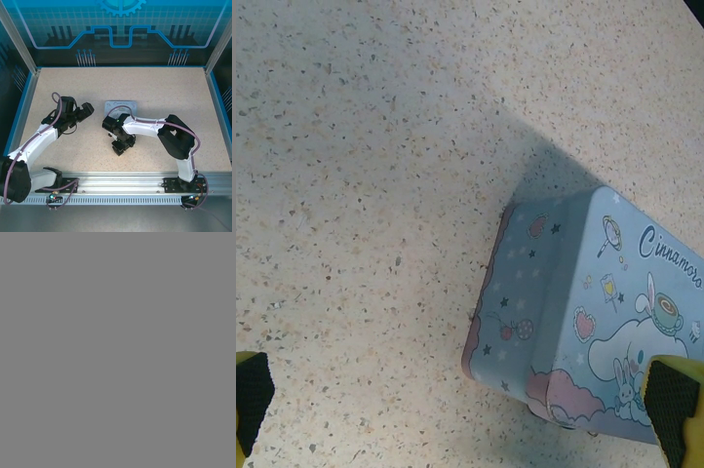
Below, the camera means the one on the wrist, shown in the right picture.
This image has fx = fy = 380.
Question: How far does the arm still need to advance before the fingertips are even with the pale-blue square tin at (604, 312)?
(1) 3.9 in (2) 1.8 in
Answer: 1

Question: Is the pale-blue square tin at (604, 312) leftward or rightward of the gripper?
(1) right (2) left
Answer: 1

